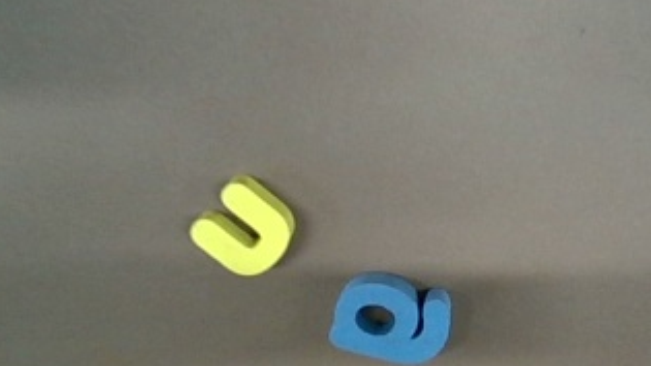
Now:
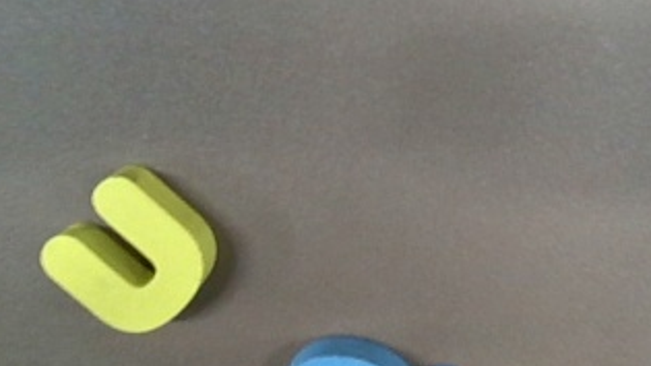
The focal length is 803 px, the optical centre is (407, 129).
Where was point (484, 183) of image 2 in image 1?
[454, 176]
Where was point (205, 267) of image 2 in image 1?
[290, 235]
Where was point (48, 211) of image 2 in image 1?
[191, 205]
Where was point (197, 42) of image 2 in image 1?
[279, 101]
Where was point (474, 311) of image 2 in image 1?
[453, 253]
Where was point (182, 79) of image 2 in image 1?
[271, 123]
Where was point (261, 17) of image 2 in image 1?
[316, 85]
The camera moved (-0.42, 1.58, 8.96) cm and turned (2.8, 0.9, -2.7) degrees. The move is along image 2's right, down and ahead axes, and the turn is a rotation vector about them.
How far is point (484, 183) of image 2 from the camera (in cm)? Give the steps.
Match in image 1: (454, 176)
Lens distortion: small
Corrected for the turn = (454, 176) rotated by (-2.8, -0.9, 2.7) degrees = (438, 217)
Disparity in x = 438 − 484 = -46 px
Pixels from centre = 438 − 407 = 31 px
Depth = (focal length × move right − pixels from centre × move ahead) ÷ disparity = (803 × (-0.42) − 31 × 8.96) ÷ (-46) = (-337.26 − 277.76) ÷ (-46) = -615.02 ÷ (-46) = 13.4 cm
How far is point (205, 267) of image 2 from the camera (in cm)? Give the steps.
Match in image 1: (290, 235)
Lens distortion: small
Corrected for the turn = (290, 235) rotated by (-2.8, -0.9, 2.7) degrees = (270, 270)
Disparity in x = 270 − 205 = 65 px
Pixels from centre = 270 − 407 = -137 px
Depth = (focal length × move right − pixels from centre × move ahead) ÷ disparity = (803 × (-0.42) − (-137) × 8.96) ÷ 65 = (-337.26 − (-1227.52)) ÷ 65 = 890.26 ÷ 65 = 13.7 cm
